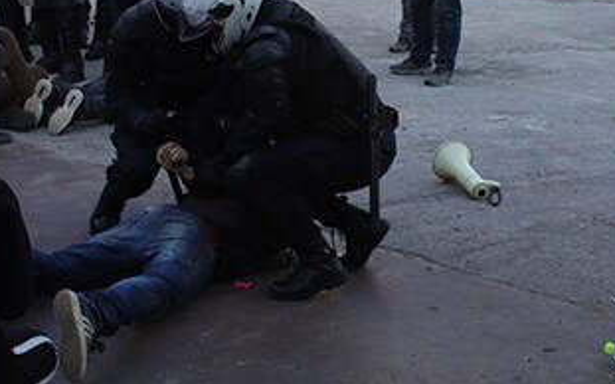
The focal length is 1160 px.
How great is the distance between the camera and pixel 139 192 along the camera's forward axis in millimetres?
5293

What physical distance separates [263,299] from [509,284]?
1.04 meters

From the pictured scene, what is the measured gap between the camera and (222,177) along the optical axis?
4676 mm

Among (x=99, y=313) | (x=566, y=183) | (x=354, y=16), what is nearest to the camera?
(x=99, y=313)

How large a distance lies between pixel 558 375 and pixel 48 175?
3.42 metres

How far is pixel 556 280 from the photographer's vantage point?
16.2ft

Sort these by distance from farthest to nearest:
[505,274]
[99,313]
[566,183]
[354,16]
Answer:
[354,16] > [566,183] > [505,274] > [99,313]

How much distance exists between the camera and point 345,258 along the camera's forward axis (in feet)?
16.5

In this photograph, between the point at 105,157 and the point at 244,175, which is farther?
the point at 105,157

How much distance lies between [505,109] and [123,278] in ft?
14.6

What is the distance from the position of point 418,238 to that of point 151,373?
1.85 meters

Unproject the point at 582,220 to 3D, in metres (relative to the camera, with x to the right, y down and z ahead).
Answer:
(1.37, 0.14, 5.77)

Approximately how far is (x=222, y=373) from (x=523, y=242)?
1.96 metres

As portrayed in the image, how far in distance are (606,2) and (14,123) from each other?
10.0 meters

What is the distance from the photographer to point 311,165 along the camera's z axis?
181 inches

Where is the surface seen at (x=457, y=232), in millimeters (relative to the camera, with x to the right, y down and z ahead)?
(719, 192, 5564)

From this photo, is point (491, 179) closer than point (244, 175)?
No

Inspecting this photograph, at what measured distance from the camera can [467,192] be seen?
611cm

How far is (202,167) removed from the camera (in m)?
4.74

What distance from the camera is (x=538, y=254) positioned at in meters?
5.26

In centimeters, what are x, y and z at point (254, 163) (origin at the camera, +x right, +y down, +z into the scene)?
(-21, -11, 456)

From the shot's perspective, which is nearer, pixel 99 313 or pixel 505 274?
pixel 99 313

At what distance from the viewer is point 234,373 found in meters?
4.00
